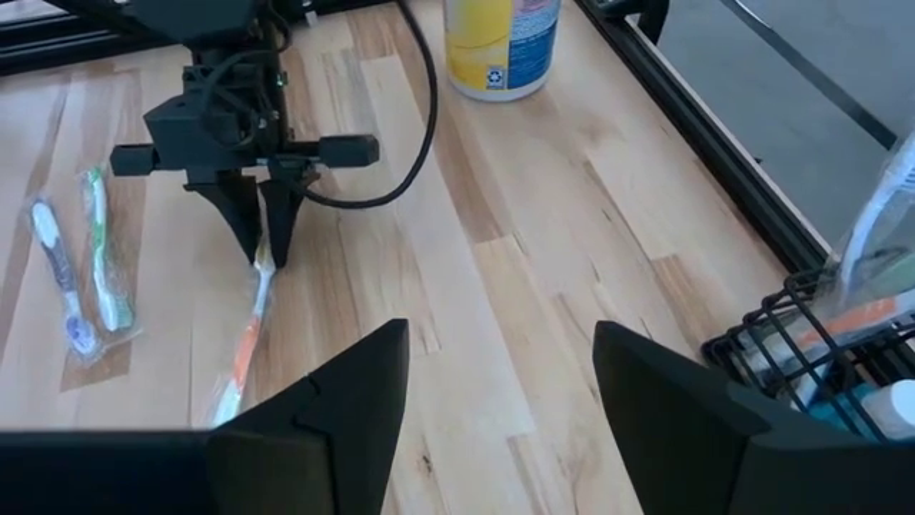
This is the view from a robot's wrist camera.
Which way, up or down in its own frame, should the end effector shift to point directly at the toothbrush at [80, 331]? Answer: down
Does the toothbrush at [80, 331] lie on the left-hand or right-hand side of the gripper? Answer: left
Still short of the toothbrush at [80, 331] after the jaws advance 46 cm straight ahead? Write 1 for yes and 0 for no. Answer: 0
